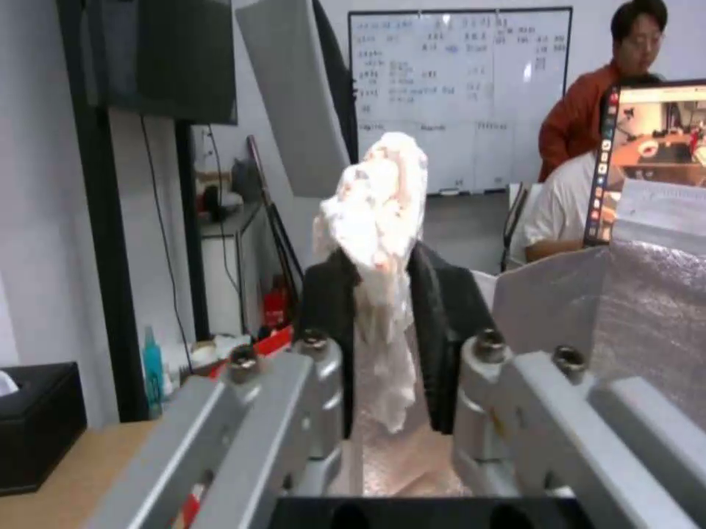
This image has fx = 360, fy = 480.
**Question:** Please give distance of point (310, 47) from point (63, 448). I need it in cm. Digits only.
**Answer:** 117

**Question:** Point (312, 164) — depth? I need it in cm. Digits only.
**Answer:** 169

**Question:** Find out if point (239, 178) is farther than 300 cm from the camera
Return a boolean.
**Answer:** False

